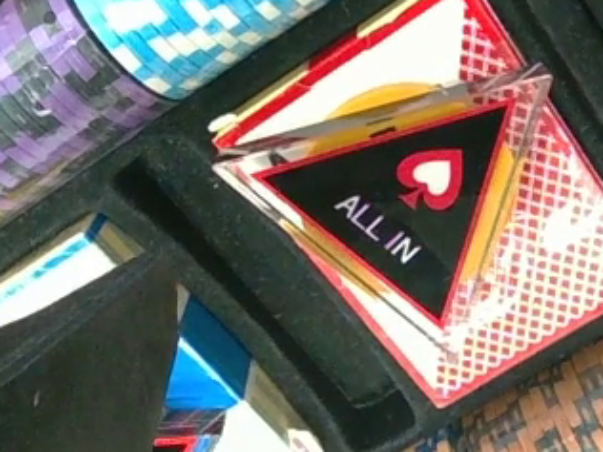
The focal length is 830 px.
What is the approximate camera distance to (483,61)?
170mm

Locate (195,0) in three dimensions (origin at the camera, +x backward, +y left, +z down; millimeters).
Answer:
(-153, 19, -41)

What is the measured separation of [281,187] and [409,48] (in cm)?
4.0

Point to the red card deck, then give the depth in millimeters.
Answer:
[540, 262], 190 millimeters

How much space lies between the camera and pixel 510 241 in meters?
0.19

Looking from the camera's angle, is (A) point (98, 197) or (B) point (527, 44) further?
(A) point (98, 197)

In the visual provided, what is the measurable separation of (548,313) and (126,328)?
111 mm

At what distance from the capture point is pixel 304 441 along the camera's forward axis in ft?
0.73

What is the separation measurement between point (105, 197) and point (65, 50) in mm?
46

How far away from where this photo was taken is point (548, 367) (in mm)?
212

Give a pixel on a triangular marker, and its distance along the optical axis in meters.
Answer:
(416, 205), 0.178 meters

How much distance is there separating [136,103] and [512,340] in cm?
10.4

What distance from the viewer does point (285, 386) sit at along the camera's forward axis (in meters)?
0.23

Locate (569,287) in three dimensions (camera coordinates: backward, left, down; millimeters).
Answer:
(-193, -64, 15)

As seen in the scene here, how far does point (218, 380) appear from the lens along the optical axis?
210mm

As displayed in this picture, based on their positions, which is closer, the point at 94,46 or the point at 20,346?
the point at 20,346

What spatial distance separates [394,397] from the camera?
23.5 cm

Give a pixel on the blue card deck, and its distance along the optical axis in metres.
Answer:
(16,290), 0.200 metres

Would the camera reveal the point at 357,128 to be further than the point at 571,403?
No

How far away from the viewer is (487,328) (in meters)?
0.20
